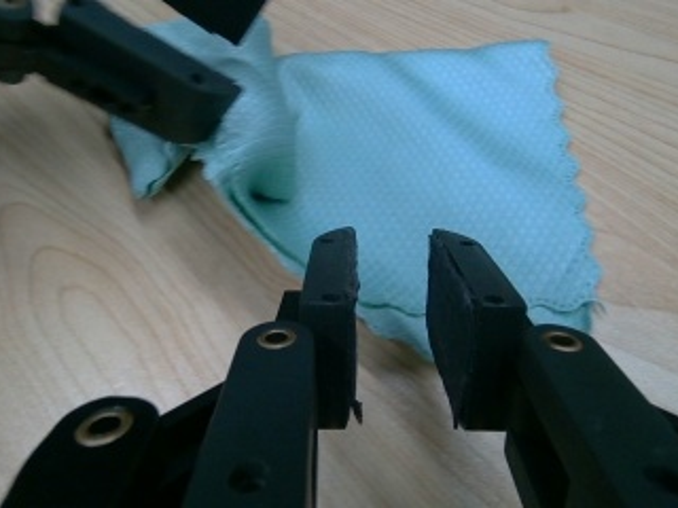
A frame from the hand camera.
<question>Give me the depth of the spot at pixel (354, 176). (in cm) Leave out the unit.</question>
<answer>16.0</answer>
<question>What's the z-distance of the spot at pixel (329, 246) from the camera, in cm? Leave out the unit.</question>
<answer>8.9</answer>
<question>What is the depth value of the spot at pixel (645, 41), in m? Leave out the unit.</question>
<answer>0.181</answer>
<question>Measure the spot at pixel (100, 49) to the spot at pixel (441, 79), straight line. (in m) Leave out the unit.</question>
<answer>0.125</answer>
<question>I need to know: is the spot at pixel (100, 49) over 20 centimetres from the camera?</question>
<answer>No.</answer>
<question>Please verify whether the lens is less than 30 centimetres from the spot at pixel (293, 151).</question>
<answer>Yes.</answer>
